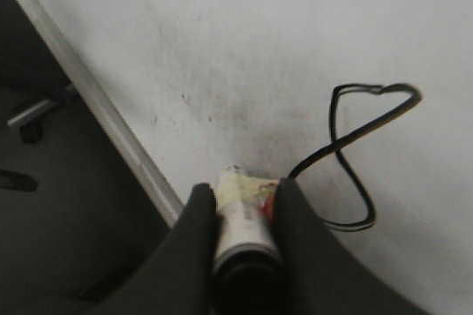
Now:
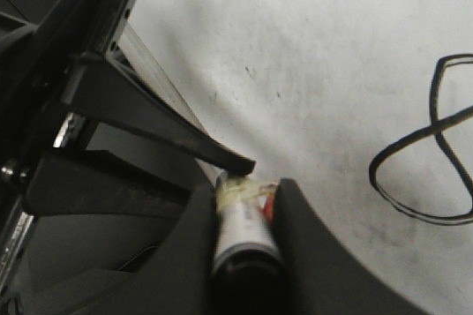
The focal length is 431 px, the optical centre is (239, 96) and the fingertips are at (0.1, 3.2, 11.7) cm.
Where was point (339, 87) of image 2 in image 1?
[259, 112]
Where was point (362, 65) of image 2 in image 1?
[276, 93]
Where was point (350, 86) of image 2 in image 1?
[268, 110]
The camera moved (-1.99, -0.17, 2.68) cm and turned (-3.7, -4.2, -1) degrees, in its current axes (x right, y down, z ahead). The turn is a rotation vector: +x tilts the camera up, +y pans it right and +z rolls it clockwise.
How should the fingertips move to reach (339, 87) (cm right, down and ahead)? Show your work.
In image 1: (259, 112)
Lens distortion: small
With the camera's turn undone = (259, 112) rotated by (3.7, 4.2, 1) degrees = (291, 85)
Shift in x = 291 - 339 = -48 px
Pixels from centre = 291 - 239 = 52 px
Depth = (focal length * move right - pixels from centre * move ahead) / shift = (431 * (-1.99) - 52 * 2.68) / (-48) = (-857.69 - 139.36) / (-48) = -997.05 / (-48) = 20.8 cm
Right of the camera = (x - centre x) * depth / focal length = (339 - 239) * 20.8 / 431 = 4.8 cm
Down from the camera = (y - centre y) * depth / focal length = (87 - 96) * 20.8 / 431 = -0.4 cm
From the fingertips = (right, down, depth) - fingertips = (4.8, -0.4, 20.8) - (0.1, 3.2, 11.7) = (4.7, -3.6, 9.1) cm
Between the fingers? no
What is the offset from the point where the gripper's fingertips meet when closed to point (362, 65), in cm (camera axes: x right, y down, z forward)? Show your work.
In image 1: (276, 93)
Lens distortion: small
With the camera's turn undone = (276, 93) rotated by (3.7, 4.2, 1) degrees = (309, 66)
Shift in x = 309 - 362 = -53 px
Pixels from centre = 309 - 239 = 70 px
Depth = (focal length * move right - pixels from centre * move ahead) / shift = (431 * (-1.99) - 70 * 2.68) / (-53) = (-857.69 - 187.6) / (-53) = -1045.29 / (-53) = 19.7 cm
Right of the camera = (x - centre x) * depth / focal length = (362 - 239) * 19.7 / 431 = 5.6 cm
Down from the camera = (y - centre y) * depth / focal length = (65 - 96) * 19.7 / 431 = -1.4 cm
From the fingertips = (right, down, depth) - fingertips = (5.6, -1.4, 19.7) - (0.1, 3.2, 11.7) = (5.5, -4.6, 8.0) cm
Between the fingers? no
